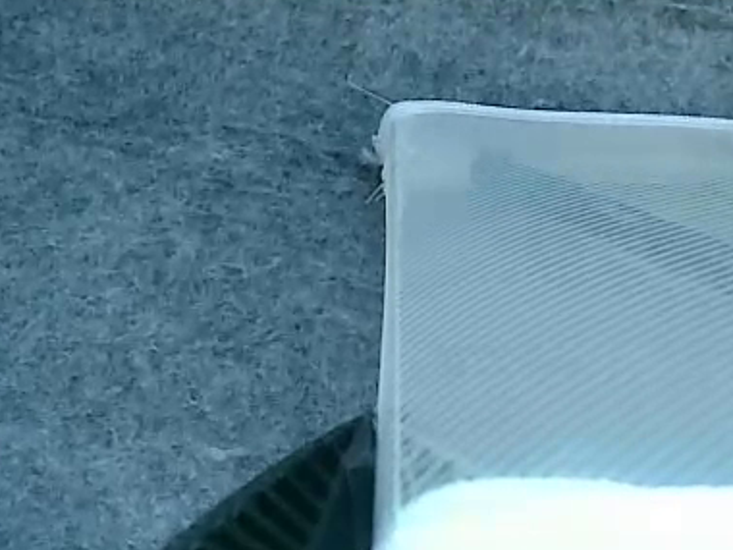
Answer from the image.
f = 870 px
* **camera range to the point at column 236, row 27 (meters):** 0.287
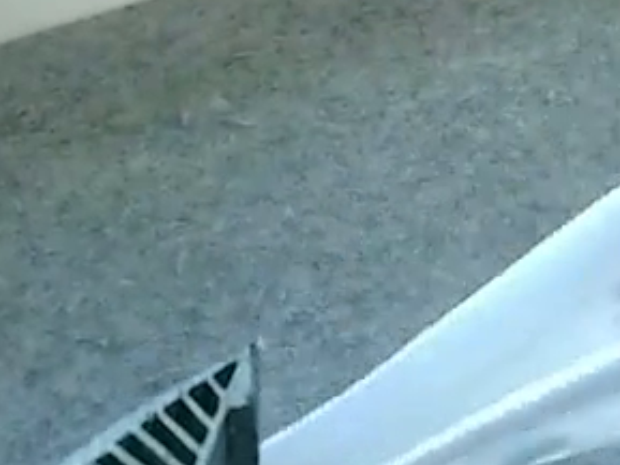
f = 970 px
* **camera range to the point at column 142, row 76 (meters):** 0.473
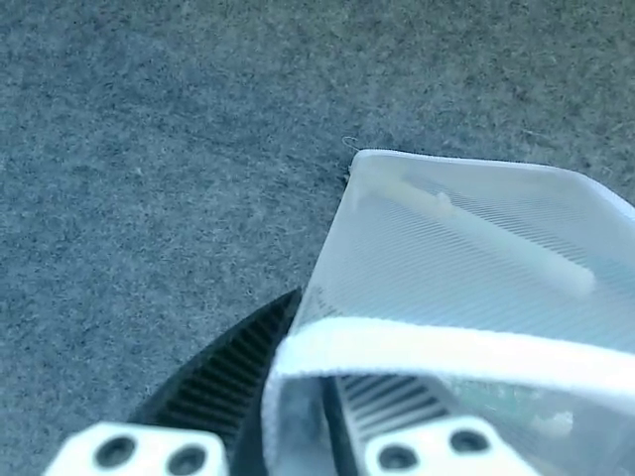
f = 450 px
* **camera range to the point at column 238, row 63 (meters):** 0.285
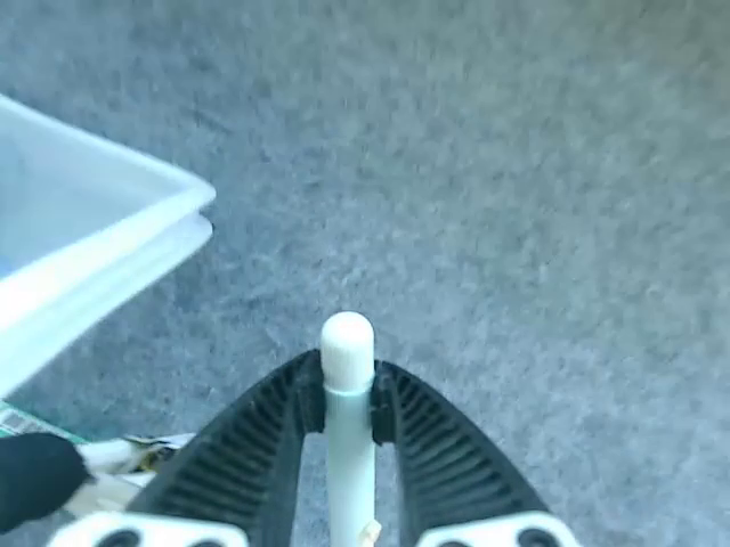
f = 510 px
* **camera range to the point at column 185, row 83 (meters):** 0.249
